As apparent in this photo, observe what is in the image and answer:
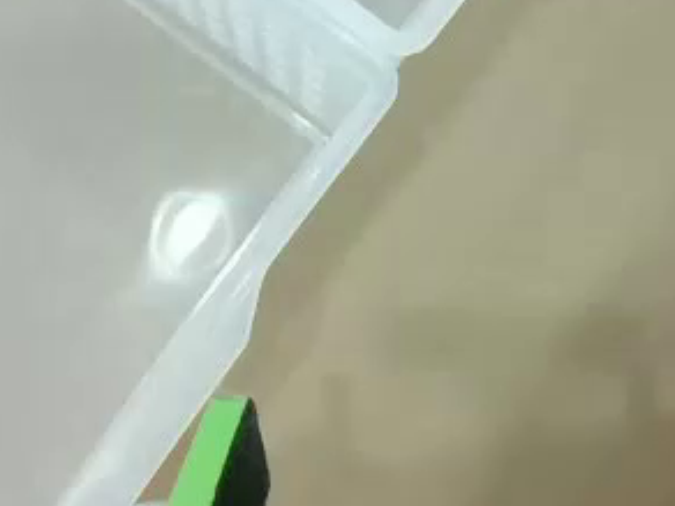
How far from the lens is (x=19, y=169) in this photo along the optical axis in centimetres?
26.0

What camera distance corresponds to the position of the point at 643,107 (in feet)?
0.86

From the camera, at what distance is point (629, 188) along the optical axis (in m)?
0.26

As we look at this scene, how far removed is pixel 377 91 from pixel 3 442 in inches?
6.70

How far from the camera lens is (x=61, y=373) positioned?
257 millimetres

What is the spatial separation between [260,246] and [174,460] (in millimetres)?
101

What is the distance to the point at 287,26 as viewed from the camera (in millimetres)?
202

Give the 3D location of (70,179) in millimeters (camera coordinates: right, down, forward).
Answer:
(-86, -22, 259)

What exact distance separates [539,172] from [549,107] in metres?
0.02

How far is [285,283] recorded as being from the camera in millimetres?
260

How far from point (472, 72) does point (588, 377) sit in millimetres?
105

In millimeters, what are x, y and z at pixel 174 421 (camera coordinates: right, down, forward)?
(-37, 38, 185)

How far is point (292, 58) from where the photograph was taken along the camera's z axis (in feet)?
0.72

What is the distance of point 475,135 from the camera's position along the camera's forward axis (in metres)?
0.26

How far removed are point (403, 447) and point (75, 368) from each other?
10.6 cm

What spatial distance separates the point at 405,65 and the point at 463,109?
2.3cm

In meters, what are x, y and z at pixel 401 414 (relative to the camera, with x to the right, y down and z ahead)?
(0.019, 0.050, 0.258)

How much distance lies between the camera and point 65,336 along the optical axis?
25.8cm
